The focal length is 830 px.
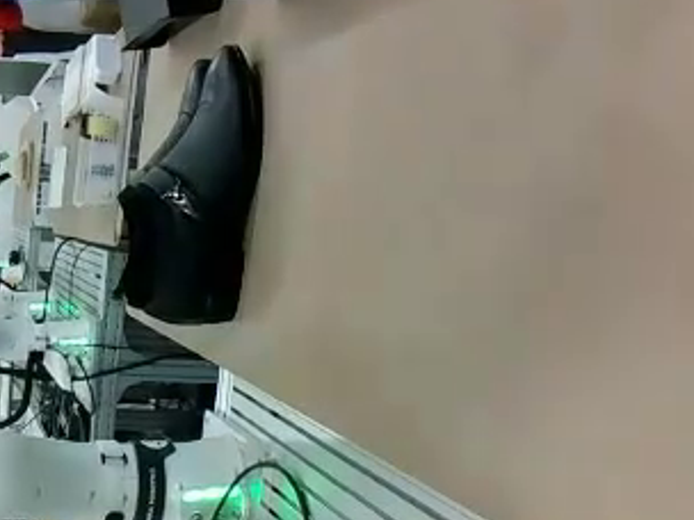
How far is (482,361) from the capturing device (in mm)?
449

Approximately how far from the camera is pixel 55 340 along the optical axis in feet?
7.308

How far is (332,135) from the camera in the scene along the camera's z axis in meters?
0.640

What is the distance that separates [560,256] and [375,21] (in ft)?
0.872

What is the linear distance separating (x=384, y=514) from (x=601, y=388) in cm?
43.8

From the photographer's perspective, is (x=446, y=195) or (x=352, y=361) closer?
(x=446, y=195)

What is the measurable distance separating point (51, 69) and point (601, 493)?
2.539m

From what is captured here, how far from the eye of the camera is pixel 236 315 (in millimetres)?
784

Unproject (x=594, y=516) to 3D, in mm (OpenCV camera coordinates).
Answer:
(117, 114, 357)

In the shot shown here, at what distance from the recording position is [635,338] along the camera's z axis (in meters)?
0.353

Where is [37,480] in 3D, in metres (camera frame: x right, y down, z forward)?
(-0.362, 0.259, 0.903)

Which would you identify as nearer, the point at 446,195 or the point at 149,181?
the point at 446,195

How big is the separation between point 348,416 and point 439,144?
0.658ft

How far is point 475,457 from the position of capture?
444mm

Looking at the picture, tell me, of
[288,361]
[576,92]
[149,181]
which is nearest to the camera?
[576,92]

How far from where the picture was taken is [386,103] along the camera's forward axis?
1.865ft

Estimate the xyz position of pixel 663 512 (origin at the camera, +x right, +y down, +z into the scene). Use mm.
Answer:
(137, 102, 323)

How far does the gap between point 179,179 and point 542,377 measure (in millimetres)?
446

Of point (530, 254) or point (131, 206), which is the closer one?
point (530, 254)

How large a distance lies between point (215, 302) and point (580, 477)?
1.524 ft

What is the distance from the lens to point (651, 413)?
1.113 ft

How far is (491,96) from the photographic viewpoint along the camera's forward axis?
462mm

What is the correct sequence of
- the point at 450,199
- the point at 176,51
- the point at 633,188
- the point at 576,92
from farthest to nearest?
the point at 176,51 > the point at 450,199 > the point at 576,92 > the point at 633,188
